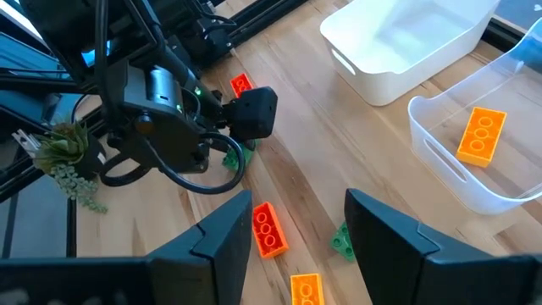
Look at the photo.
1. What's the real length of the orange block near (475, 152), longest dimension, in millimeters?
Around 69 mm, longest side.
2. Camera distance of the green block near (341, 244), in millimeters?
313 mm.
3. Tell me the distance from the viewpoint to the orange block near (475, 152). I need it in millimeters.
306 mm or so.
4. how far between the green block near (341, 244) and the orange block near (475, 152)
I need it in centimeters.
The distance is about 18.3 cm.
